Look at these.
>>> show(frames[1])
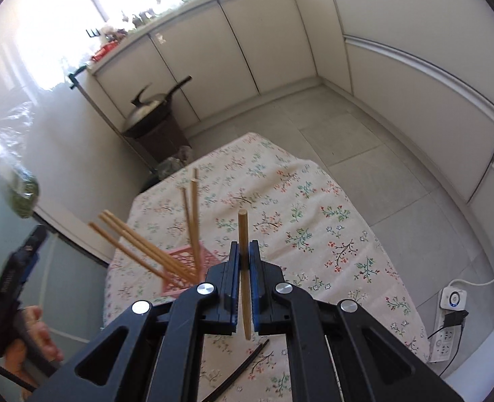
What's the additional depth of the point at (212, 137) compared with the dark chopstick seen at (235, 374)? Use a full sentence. Relative to the dark chopstick seen at (235, 374), the point at (212, 137) is further back by 0.961 meters.
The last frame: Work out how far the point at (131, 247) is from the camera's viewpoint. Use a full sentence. The depth at the point at (131, 247) is 0.497 meters.
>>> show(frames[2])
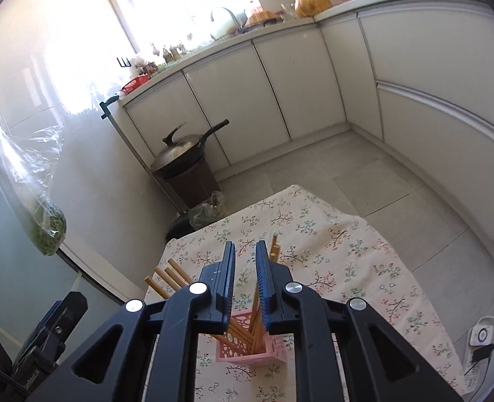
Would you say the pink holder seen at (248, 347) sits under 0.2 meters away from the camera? No.
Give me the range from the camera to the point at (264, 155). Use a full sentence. The camera is separated from the point at (264, 155) by 1.277 meters.
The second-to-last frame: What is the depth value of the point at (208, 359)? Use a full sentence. From the lens, the point at (208, 359) is about 0.270 meters away.
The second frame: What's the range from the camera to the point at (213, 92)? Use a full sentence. The camera's distance to the point at (213, 92) comes out to 1.001 meters.
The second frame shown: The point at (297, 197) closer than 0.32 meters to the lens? No.
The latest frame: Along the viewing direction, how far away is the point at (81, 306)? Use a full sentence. Measured from the camera, the point at (81, 306) is 0.101 meters away.
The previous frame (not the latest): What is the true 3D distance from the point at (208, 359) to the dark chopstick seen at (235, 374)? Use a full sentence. Between the point at (208, 359) and the dark chopstick seen at (235, 374), the distance is 0.055 meters.
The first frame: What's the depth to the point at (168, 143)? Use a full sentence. Along the camera's viewing axis, the point at (168, 143) is 0.991 meters out.
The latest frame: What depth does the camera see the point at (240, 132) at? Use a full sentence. The point at (240, 132) appears at a camera distance of 1.161 meters.
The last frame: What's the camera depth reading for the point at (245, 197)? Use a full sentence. From the lens, the point at (245, 197) is about 1.133 meters away.
